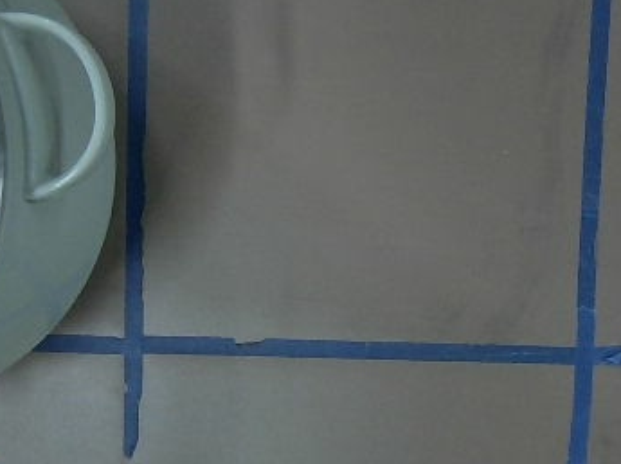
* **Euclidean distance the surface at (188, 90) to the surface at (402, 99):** 0.113 m
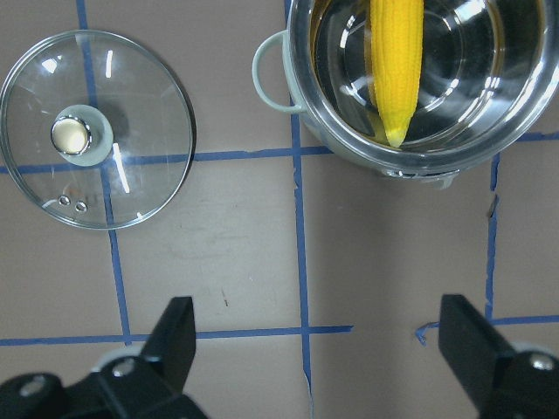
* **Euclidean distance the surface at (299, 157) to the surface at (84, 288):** 0.317 m
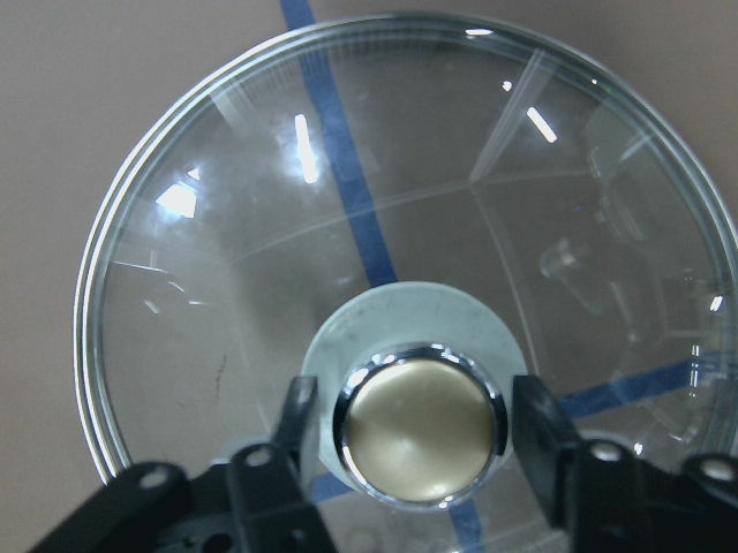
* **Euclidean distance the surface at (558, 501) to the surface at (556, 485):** 0.003 m
